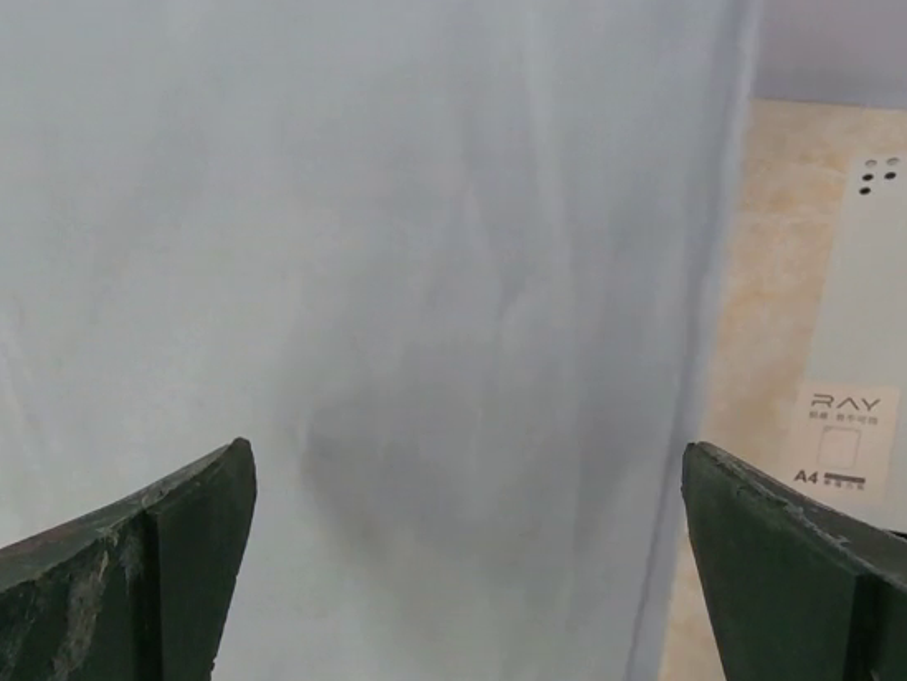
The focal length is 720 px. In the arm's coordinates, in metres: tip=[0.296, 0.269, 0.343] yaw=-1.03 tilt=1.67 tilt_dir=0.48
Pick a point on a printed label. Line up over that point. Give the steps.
Printed label: pixel (838, 447)
Spot straight below the gripper: below the image
Offset right in the image ≈ 0.081 m
Offset up in the image ≈ 0.183 m
Image right, in the arm's axes = (cos(yaw), sin(yaw)) = (cos(-1.03), sin(-1.03)) = (0.515, -0.857)
Image up, in the arm's axes = (-sin(yaw), cos(yaw)) = (0.857, 0.515)
Move = offset right × image right + offset up × image up = 0.081 × (0.515, -0.857) + 0.183 × (0.857, 0.515) = (0.199, 0.025) m
Goal = tip + move = (0.296, 0.269) + (0.199, 0.025) = (0.495, 0.294) m
Length of the move = √(0.199² + 0.025²) = 0.201 m
Already lined up (within 0.02 m)? 0.201 ≥ 0.02, so no
